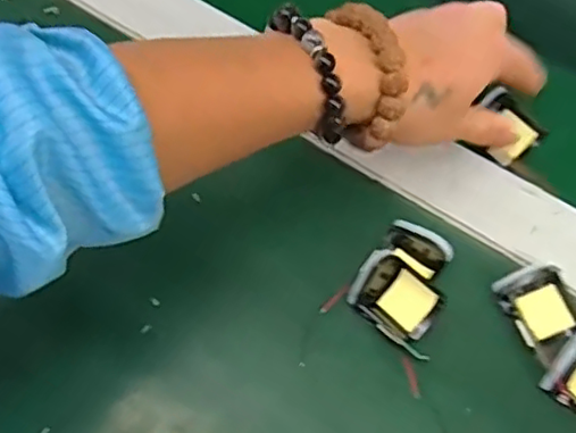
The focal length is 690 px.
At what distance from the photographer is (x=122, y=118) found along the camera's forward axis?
0.263 meters

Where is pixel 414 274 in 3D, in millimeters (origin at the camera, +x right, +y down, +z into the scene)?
(69, 32, 376)

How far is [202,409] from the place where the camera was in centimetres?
35.7

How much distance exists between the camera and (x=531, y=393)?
359 mm

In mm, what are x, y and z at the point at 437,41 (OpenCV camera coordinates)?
(79, -92, 365)

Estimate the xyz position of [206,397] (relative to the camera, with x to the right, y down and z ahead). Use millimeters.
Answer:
(-42, 94, 359)

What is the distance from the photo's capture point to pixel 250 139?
1.026ft

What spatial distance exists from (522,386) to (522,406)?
1.0cm

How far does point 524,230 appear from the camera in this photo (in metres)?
0.402

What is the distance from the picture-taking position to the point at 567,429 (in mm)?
351

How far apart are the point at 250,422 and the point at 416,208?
0.507ft

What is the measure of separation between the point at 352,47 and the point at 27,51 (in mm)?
150

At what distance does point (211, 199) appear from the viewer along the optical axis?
1.326 feet

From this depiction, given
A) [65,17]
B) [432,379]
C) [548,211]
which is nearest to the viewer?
[432,379]

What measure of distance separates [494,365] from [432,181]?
0.373 ft

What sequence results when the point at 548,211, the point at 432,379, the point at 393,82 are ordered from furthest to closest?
the point at 548,211
the point at 432,379
the point at 393,82

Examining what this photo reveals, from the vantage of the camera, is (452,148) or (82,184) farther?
(452,148)

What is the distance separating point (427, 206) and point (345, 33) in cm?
12.2

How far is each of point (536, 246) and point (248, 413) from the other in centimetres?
19.1

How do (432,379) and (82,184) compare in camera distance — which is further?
(432,379)

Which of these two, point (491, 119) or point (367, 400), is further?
point (491, 119)

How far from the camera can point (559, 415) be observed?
0.354 metres

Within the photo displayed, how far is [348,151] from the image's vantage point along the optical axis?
1.360 feet
